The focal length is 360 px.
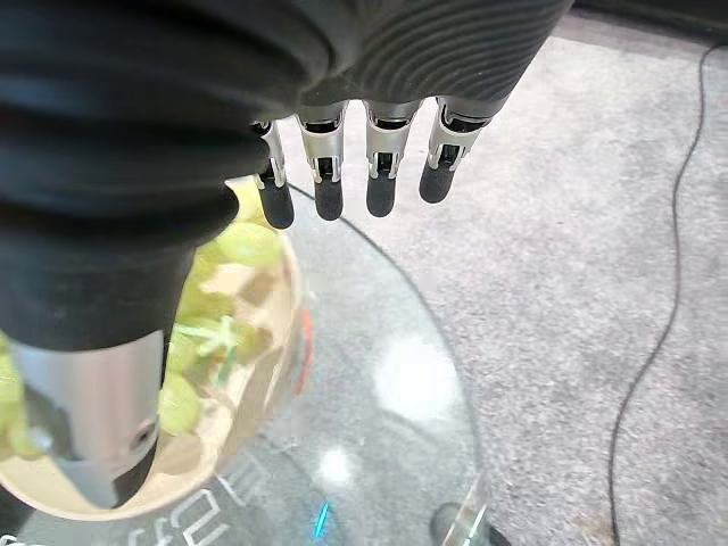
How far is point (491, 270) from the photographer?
2.166 ft

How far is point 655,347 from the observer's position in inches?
23.61

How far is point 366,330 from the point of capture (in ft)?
2.04

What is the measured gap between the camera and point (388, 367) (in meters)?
0.60

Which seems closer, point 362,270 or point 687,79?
point 362,270

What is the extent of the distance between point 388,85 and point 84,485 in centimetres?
9.6

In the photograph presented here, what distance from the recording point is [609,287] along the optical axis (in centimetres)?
64.4

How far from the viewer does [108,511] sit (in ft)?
0.52

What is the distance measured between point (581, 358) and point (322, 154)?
2.065 ft

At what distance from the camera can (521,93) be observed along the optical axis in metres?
0.81

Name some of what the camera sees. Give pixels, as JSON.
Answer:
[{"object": "plate", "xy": [171, 482]}]

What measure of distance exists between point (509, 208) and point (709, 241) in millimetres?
367

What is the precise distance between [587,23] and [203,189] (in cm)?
122.0

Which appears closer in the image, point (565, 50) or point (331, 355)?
point (331, 355)

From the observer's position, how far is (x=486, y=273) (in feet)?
2.16

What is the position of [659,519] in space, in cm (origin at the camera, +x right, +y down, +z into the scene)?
(44.0, 31.6, 50.1)

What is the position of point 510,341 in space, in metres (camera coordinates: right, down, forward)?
(0.279, 0.083, 0.612)

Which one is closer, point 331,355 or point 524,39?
point 524,39
